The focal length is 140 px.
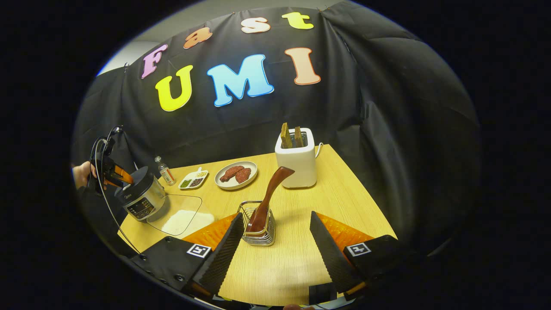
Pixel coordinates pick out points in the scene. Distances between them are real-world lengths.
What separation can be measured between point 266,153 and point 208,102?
0.50 m

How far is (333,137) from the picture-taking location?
83.6 centimetres

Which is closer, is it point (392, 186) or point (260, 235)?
point (260, 235)

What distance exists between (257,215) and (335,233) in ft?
0.65

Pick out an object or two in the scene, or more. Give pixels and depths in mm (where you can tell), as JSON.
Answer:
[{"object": "wooden spoon", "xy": [269, 196], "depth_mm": 259}, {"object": "clear tray", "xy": [189, 200]}, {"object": "rice", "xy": [178, 221], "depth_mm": 353}, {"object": "wire chopstick holder", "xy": [263, 241]}]

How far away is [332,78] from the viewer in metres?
0.67

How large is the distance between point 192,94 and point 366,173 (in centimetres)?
121.6

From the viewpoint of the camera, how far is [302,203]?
37.5 centimetres

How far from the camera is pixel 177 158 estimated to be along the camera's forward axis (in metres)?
0.78

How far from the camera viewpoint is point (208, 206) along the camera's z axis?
0.43 m

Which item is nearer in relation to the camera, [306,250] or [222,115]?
[306,250]

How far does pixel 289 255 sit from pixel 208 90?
2.950ft

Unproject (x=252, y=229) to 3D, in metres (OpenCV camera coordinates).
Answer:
(-0.051, 0.168, 0.245)

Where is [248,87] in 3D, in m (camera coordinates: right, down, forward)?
(-0.156, -0.440, 0.654)

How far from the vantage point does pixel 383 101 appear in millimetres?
531

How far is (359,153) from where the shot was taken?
0.78 meters

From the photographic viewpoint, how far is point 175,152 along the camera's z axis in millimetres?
760

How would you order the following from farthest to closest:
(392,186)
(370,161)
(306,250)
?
(370,161)
(392,186)
(306,250)
